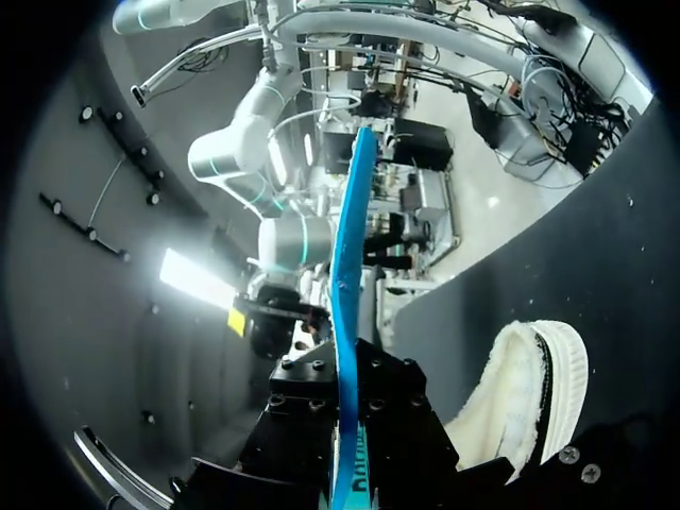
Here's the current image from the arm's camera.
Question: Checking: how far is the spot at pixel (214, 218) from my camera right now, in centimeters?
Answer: ~258.3 centimeters

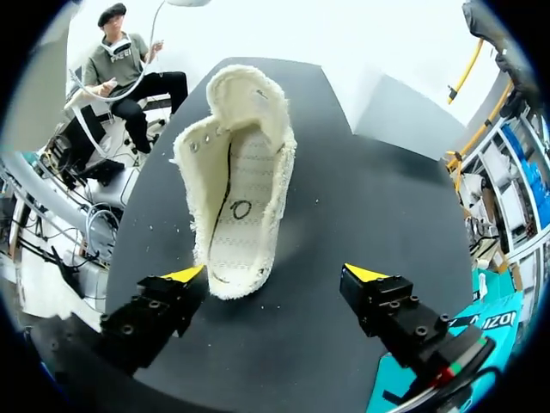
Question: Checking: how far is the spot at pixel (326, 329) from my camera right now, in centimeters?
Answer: ~16.0 centimeters

